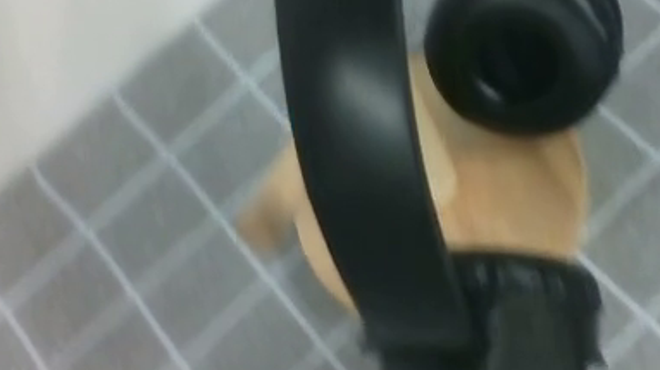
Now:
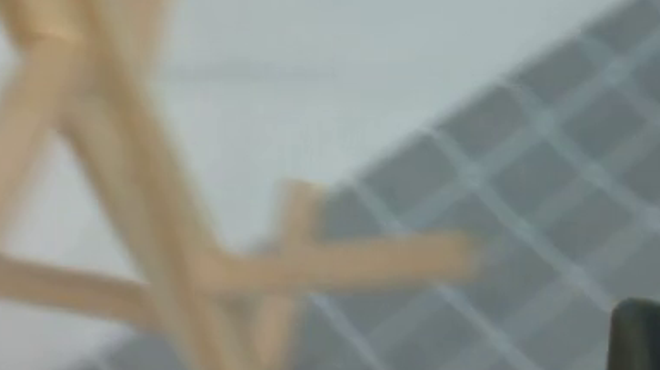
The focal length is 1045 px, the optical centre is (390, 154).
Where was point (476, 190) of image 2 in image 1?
out of view
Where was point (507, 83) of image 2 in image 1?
out of view
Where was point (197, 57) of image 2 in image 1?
out of view
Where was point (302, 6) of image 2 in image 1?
out of view
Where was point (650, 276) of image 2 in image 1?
out of view
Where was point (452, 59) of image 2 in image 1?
out of view
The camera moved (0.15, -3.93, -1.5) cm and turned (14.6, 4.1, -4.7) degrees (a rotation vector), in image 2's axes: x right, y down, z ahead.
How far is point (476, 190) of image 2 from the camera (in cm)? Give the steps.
In image 1: out of view, so can't triangulate
Depth ≈ 49.2 cm
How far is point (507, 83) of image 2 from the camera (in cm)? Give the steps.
In image 1: out of view, so can't triangulate
Depth ≈ 53.0 cm
